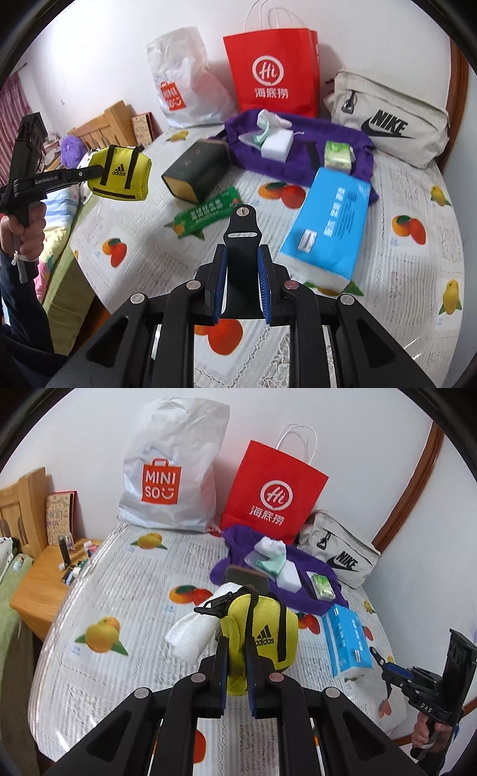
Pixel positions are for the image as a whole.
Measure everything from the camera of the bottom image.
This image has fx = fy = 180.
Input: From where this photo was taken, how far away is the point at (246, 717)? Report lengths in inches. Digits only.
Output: 8.6
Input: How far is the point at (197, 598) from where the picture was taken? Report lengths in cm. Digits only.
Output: 32.4
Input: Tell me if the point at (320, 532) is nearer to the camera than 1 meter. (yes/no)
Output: Yes.
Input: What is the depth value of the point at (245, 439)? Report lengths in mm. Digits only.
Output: 388
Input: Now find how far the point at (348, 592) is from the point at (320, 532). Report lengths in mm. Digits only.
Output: 227
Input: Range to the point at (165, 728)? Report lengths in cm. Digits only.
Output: 4.8
